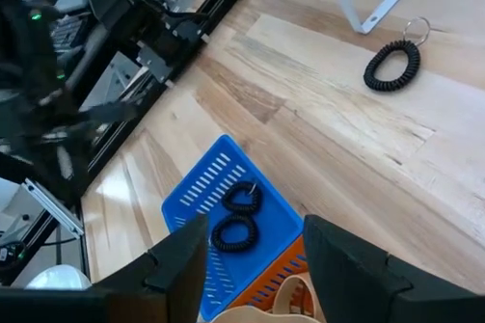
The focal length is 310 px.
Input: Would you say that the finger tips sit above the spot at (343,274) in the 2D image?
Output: Yes.
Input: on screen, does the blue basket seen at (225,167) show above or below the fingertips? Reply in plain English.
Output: The blue basket seen at (225,167) appears above the fingertips in the image.
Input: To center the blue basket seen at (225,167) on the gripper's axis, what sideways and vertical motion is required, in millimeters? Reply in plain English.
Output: In the tool frame, pointing the fingers straight at the blue basket seen at (225,167) calls for a shift of 14 millimeters left and 63 millimeters down.
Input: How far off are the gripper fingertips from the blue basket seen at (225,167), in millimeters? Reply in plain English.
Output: The gap between the jaw tips and the blue basket seen at (225,167) is about 250 millimeters.
